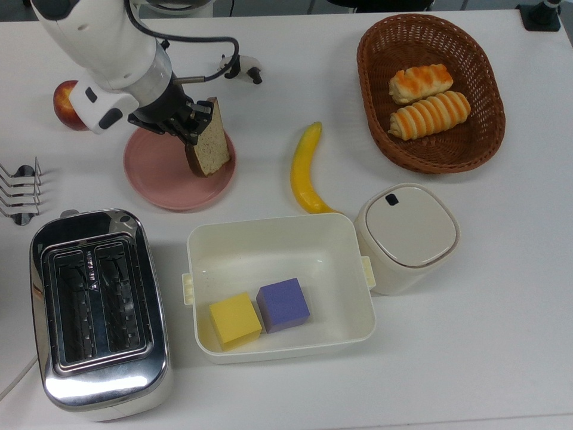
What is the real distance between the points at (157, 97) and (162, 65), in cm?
4.8
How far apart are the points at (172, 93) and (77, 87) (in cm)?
11.6
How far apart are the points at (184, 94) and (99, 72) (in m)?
0.145
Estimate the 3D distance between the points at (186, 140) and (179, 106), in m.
0.126
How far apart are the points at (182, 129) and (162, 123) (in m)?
0.030
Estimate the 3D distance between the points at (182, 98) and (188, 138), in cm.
11.0
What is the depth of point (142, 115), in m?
0.684
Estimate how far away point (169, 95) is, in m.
0.666
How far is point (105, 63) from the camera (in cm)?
56.0
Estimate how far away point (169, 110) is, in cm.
68.3
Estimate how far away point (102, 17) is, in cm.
51.4
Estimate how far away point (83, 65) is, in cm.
56.8
